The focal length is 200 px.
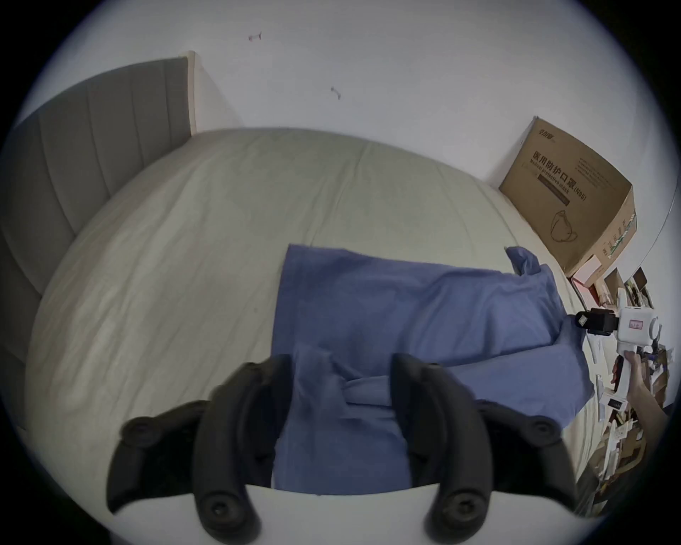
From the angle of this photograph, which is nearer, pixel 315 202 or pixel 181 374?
pixel 181 374

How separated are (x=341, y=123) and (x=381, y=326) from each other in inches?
30.75

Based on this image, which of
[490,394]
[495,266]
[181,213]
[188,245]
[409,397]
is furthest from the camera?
[495,266]

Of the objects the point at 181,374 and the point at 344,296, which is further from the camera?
the point at 344,296

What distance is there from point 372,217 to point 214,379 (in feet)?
0.99

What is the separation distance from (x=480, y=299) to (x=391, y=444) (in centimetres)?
22.7

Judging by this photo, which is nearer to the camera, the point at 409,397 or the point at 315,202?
the point at 409,397

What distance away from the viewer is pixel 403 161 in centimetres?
57.1

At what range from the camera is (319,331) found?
184 millimetres

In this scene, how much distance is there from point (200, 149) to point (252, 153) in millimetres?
205

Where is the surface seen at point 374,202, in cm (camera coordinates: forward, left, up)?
(35.3, -6.1, 13.1)

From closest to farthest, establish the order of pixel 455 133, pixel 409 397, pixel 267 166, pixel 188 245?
1. pixel 409 397
2. pixel 188 245
3. pixel 267 166
4. pixel 455 133

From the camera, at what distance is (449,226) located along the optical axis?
36.1 cm

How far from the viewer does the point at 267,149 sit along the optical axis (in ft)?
1.49

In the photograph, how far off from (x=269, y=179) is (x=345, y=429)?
0.40 m

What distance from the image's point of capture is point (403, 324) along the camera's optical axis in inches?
8.07

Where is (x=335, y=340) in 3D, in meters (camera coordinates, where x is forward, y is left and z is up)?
(0.182, 0.005, -0.063)

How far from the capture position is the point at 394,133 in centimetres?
67.4

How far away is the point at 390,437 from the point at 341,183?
403mm

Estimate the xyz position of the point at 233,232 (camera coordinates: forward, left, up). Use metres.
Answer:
(0.243, 0.144, 0.055)

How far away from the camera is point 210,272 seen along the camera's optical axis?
0.653 feet

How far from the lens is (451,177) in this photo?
61.7 cm

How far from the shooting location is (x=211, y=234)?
234 millimetres
